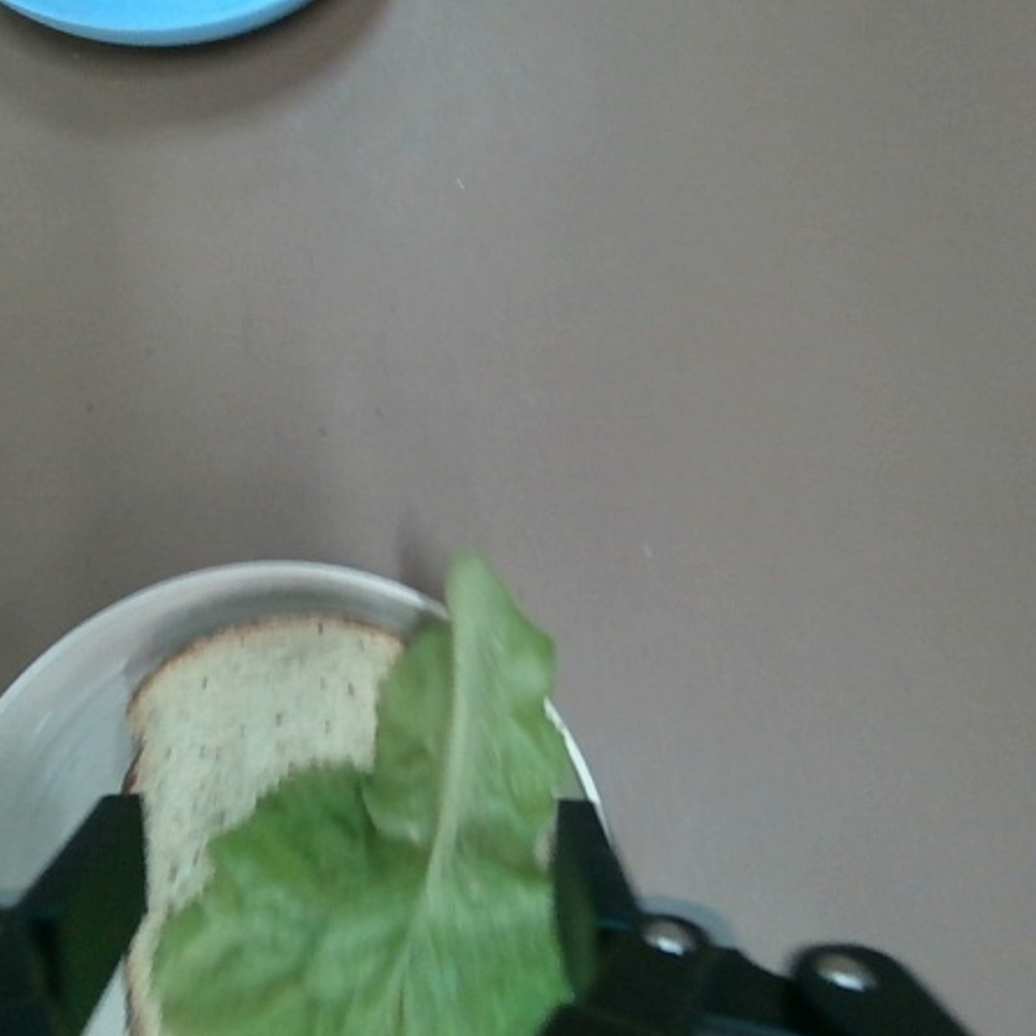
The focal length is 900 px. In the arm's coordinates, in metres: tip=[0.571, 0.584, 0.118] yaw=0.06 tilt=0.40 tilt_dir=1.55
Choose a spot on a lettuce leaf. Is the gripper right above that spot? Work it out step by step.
Lettuce leaf: at (370, 925)
Where the gripper would land: (362, 815)
Error right in the image ≈ 0.003 m
Error up in the image ≈ -0.023 m
Image right, in the arm's axes = (cos(yaw), sin(yaw)) = (cos(0.06), sin(0.06)) = (0.998, 0.060)
Image up, in the arm's axes = (-sin(yaw), cos(yaw)) = (-0.060, 0.998)
Move = error right × image right + error up × image up = 0.003 × (0.998, 0.060) + (-0.023) × (-0.060, 0.998) = (0.004, -0.023) m
Target = tip + move = (0.571, 0.584) + (0.004, -0.023) = (0.575, 0.561) m
Length of the move = √(0.004² + (-0.023)²) = 0.023 m
Lined up (within 0.02 m)? 0.023 ≥ 0.02, so no
